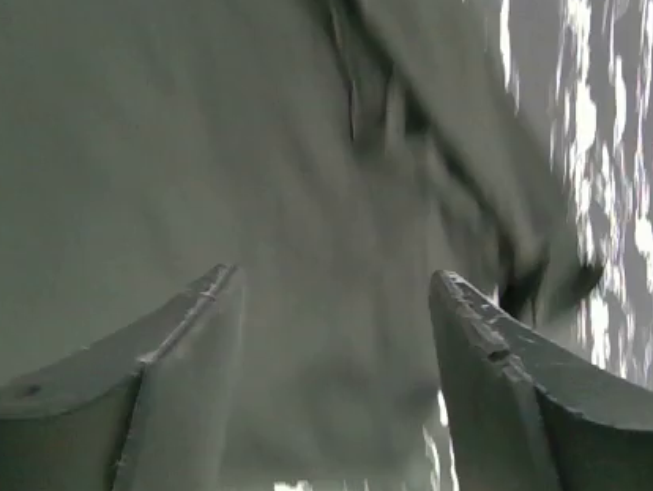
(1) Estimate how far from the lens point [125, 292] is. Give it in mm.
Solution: Depth: 285 mm.
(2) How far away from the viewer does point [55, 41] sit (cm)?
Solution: Approximately 25.6 cm.
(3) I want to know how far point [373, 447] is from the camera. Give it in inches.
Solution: It's about 15.1 in away.
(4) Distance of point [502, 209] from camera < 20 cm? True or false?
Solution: false
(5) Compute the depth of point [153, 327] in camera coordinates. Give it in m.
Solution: 0.105 m.
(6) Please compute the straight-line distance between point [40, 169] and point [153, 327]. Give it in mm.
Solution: ~184 mm
